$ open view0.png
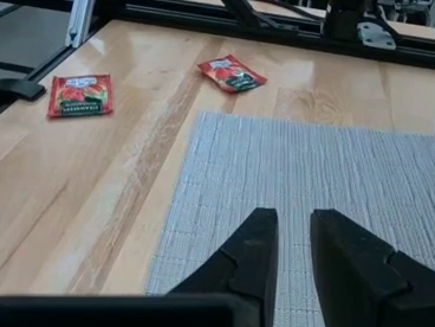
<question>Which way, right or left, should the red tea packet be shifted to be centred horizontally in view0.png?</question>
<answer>right</answer>
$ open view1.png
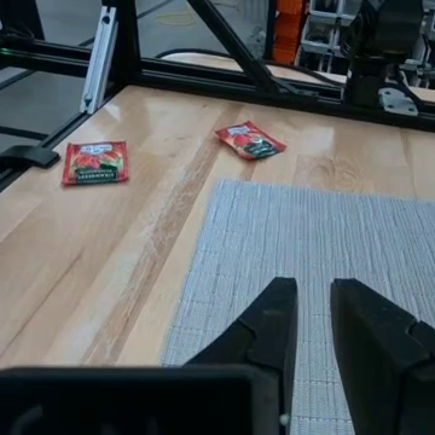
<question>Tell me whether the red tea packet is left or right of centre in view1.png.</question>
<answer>left</answer>
